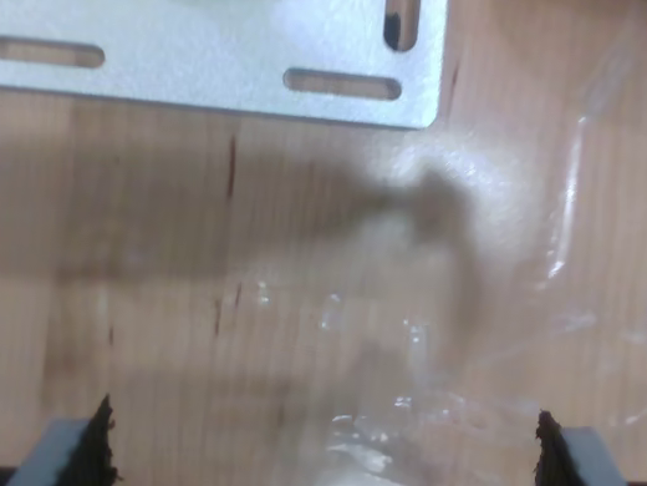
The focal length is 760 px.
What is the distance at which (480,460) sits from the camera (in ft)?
0.694

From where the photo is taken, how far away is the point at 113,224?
0.644 ft

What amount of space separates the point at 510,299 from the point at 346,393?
0.170 ft

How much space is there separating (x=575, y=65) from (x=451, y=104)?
0.036m

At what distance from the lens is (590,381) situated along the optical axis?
0.213 m

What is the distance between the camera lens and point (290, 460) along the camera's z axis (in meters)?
0.206

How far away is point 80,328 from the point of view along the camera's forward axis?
19.7 centimetres

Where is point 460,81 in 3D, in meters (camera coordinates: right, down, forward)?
(0.037, -0.043, 0.203)

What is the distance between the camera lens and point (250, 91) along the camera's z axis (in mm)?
193

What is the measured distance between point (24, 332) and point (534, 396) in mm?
138

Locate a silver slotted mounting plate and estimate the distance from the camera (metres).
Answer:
[197, 60], 0.191 metres

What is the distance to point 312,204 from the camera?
0.201m

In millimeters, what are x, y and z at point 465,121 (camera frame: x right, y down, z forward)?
(38, -33, 204)

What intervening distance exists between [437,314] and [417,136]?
49mm

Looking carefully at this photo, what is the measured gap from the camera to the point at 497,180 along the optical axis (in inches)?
8.10
